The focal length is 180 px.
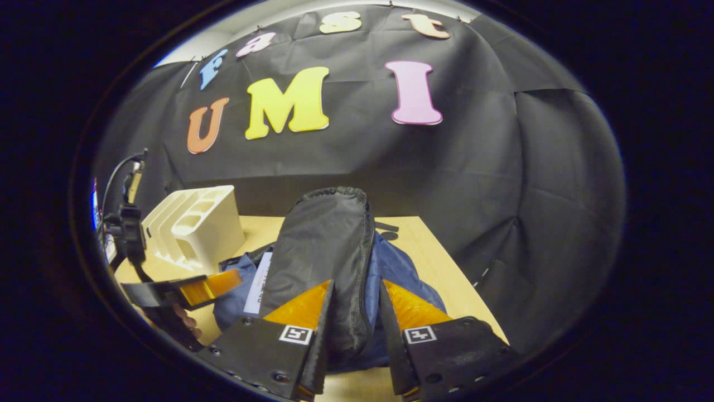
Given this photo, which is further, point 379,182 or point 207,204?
point 379,182

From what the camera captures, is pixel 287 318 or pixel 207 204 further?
pixel 207 204

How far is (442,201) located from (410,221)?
147mm

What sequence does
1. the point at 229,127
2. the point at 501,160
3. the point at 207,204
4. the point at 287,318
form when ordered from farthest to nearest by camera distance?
the point at 229,127 > the point at 501,160 > the point at 207,204 > the point at 287,318

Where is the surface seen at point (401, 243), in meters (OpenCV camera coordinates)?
(0.136, 0.085, 0.508)

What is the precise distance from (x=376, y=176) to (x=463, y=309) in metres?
0.501

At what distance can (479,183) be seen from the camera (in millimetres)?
547

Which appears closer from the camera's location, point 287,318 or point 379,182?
point 287,318

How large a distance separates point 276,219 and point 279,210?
44mm

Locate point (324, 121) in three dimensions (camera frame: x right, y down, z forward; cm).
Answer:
(-9.6, -36.4, 53.4)

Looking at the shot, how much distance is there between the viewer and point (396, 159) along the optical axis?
559mm

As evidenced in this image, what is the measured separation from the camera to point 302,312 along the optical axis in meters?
0.089

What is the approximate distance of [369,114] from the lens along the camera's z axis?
505 millimetres

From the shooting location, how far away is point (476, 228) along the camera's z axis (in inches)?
24.50

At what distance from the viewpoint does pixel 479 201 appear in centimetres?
57.6

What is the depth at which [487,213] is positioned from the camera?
0.588 metres

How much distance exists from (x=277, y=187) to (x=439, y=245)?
59.3 cm

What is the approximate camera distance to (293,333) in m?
0.063

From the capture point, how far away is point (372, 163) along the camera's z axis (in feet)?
1.883

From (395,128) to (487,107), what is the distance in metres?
0.393

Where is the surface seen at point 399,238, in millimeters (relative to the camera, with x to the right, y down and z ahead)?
(137, 72, 537)

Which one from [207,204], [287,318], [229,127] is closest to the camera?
[287,318]

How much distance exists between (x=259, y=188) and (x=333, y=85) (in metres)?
0.521
